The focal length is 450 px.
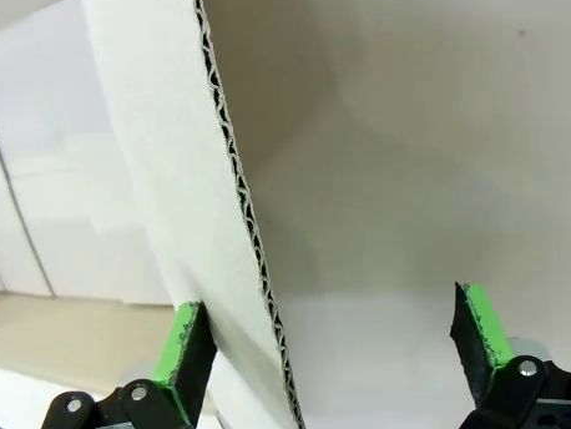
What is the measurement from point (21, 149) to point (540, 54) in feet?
1.234

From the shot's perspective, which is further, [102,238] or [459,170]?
[102,238]

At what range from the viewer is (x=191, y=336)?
0.438 ft

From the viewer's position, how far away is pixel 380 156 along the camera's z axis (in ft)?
0.850

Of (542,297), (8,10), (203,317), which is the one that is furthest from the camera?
(542,297)

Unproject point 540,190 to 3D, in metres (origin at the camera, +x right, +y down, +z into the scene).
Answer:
(0.151, -0.014, 0.240)

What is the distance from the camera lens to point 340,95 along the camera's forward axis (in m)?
0.250

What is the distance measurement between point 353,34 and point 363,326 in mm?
199

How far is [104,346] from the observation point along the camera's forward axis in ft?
1.041

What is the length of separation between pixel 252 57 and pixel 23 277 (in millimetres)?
324

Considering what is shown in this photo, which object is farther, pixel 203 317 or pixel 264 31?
pixel 264 31

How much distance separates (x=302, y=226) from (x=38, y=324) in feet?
0.851

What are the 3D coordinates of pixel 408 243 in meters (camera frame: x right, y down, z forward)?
(0.077, 0.019, 0.279)

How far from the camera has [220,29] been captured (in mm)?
250

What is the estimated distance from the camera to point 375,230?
11.05 inches

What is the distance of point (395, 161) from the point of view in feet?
0.847

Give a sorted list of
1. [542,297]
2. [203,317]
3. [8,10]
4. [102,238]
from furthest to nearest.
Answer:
1. [102,238]
2. [542,297]
3. [8,10]
4. [203,317]

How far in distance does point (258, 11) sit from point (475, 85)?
12.8 centimetres

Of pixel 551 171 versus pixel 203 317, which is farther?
pixel 551 171

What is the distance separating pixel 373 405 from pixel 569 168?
0.799 ft

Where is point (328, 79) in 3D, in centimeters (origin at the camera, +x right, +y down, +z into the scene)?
(2.4, -7.6, 24.8)

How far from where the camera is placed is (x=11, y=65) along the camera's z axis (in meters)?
0.294

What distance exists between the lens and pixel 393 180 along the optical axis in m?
0.263
